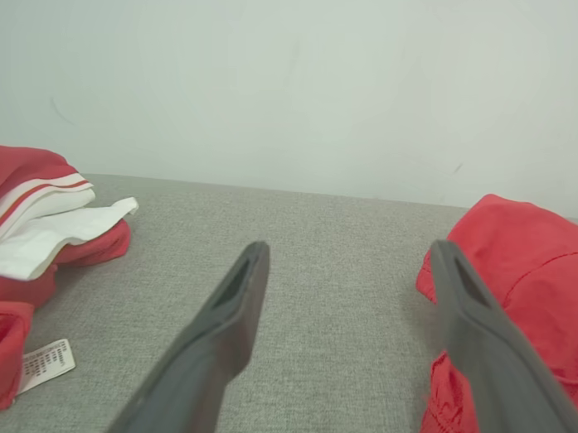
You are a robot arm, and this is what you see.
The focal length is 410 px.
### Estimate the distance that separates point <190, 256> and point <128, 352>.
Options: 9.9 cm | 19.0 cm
9.9 cm

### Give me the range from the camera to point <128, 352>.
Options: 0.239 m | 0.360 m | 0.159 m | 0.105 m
0.239 m

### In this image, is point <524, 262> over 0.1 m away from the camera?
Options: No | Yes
Yes

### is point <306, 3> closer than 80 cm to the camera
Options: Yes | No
Yes

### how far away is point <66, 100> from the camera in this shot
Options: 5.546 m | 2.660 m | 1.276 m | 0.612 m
0.612 m

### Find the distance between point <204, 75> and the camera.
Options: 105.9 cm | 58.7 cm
58.7 cm

